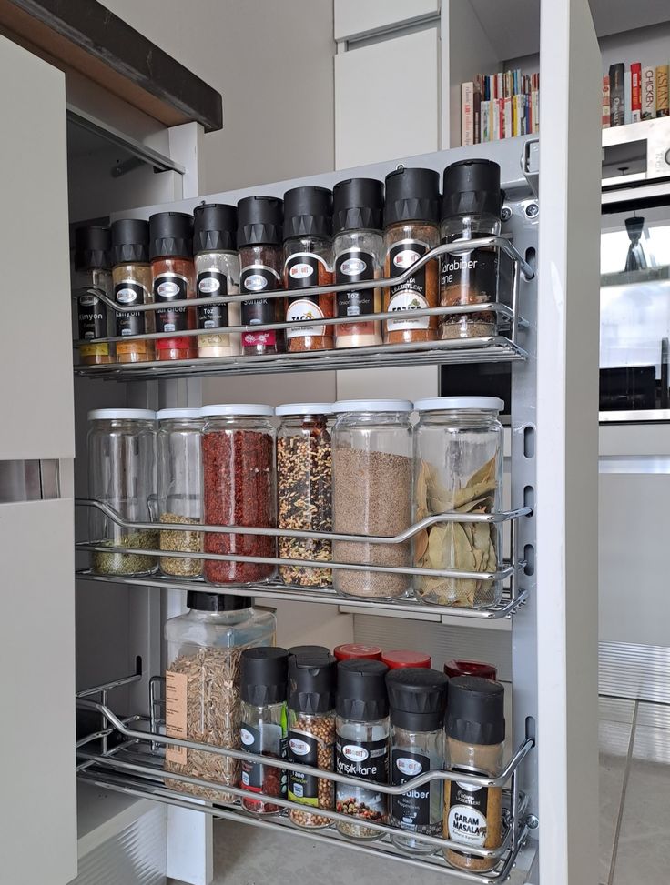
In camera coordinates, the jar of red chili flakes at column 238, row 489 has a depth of 87.7 cm.
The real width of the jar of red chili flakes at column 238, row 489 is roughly 6.1 cm.
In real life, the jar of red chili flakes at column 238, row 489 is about 15.3 cm long.
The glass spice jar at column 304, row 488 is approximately 4.5 cm in width.
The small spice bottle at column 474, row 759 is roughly 4.0 cm across.
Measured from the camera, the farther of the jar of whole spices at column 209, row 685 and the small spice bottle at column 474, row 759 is the jar of whole spices.
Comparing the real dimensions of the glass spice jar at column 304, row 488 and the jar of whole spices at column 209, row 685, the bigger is the jar of whole spices.
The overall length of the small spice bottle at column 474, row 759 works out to 14.6 cm.
